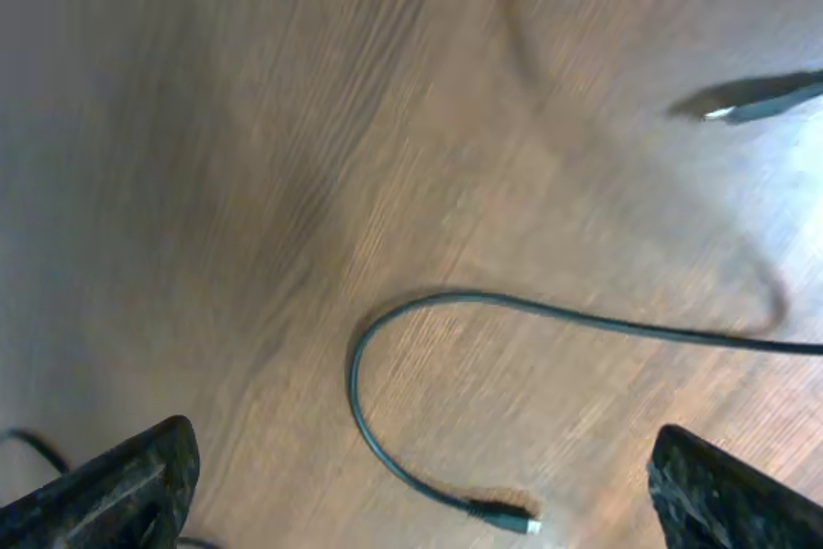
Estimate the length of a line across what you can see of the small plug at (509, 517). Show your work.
Real size ≈ 4.3 cm
Edges: (474, 508), (541, 525)
Apparent size = √((541 − 474)² + (525 − 508)²) = 69 px
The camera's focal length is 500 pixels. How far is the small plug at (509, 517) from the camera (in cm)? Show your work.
Depth = focal length × real size / apparent size = 500 × 4.3 / 69 = 31.2 cm
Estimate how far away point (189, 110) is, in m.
0.30
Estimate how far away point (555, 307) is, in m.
0.27
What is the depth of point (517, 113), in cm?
25.2
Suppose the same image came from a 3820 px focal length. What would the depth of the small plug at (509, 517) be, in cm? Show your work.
Depth = focal length × real size / apparent size = 3820 × 4.3 / 69 = 238.1 cm
